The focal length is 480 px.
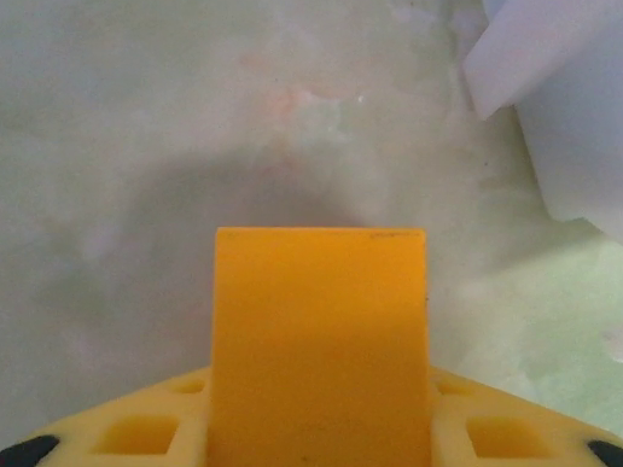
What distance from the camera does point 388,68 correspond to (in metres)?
0.108

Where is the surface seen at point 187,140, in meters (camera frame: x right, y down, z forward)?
(-0.028, -0.021, 0.105)

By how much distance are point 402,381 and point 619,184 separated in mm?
49

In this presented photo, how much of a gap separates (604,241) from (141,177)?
10.3cm

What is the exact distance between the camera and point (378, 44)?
0.355 feet

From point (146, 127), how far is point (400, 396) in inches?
3.06

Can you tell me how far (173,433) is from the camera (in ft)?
0.232

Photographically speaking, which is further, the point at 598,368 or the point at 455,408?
the point at 598,368

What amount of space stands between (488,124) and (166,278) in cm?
7.9

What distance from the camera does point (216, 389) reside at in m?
0.068

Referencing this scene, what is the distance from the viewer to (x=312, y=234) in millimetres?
71

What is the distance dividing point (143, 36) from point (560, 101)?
9.1 cm

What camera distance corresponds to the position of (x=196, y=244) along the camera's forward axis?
0.103 meters

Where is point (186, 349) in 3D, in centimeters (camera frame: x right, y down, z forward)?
(-2.6, 2.4, 10.0)

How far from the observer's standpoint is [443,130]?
106 millimetres

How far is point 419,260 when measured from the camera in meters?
0.070

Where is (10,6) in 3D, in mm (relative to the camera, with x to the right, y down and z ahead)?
(-70, -53, 108)

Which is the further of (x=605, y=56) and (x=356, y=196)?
(x=356, y=196)

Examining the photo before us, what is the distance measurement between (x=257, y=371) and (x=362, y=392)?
0.050 feet

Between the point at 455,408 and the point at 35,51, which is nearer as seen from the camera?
the point at 455,408

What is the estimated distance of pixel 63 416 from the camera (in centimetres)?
9.8
